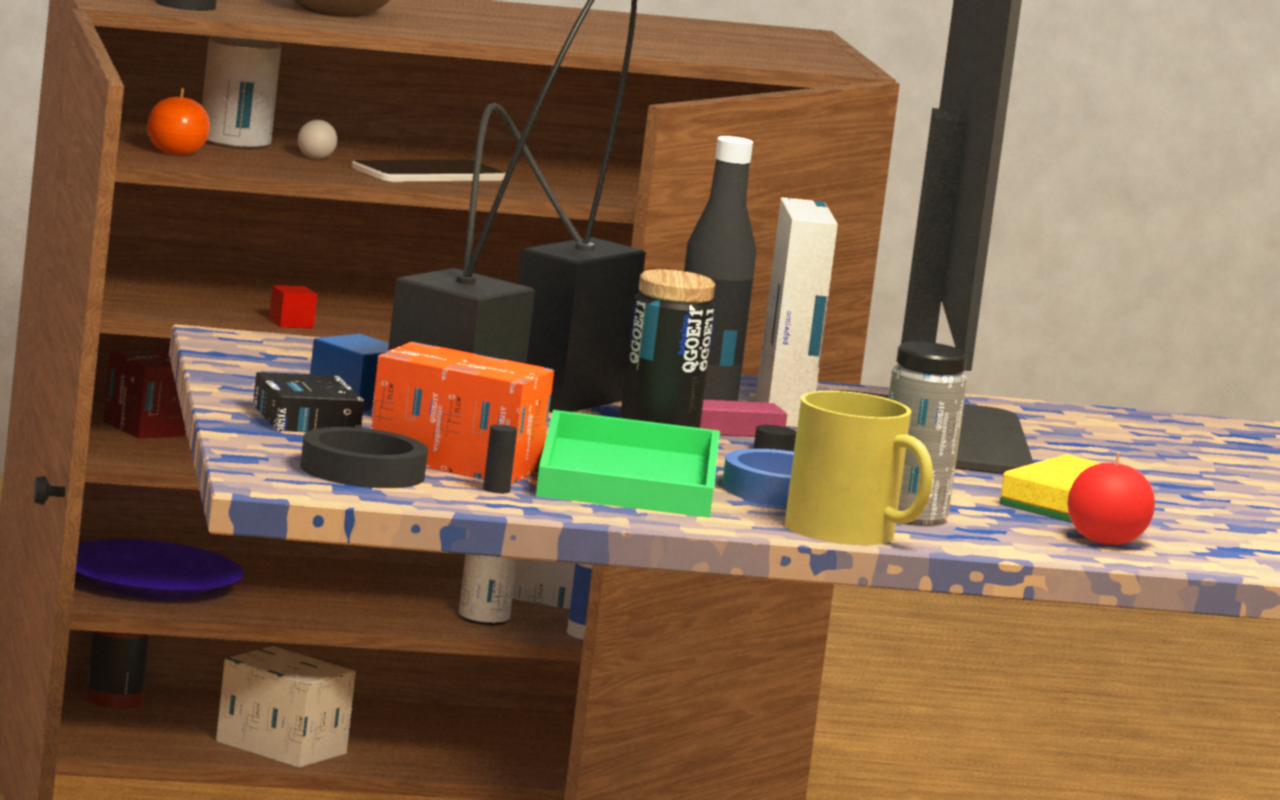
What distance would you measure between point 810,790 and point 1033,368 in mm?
1255

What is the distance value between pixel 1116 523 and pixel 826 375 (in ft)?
3.934

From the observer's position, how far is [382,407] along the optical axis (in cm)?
434.9

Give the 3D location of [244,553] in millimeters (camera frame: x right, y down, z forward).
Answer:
(-421, 163, 5801)

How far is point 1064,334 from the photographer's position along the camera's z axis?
6.909m

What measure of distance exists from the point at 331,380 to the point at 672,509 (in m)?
0.349

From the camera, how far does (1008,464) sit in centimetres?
456.6

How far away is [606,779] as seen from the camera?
5364 millimetres

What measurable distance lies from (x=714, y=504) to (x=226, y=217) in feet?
4.865

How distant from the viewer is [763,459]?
14.561 feet

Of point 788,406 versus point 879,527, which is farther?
point 788,406

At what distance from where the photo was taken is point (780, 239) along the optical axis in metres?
4.674

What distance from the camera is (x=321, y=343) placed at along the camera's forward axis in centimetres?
453.5

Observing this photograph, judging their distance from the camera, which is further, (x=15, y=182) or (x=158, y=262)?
(x=15, y=182)

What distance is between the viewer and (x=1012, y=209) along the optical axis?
6856mm

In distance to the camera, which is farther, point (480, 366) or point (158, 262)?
point (158, 262)

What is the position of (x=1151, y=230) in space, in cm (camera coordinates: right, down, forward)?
(64.7, -21.4, 689.8)
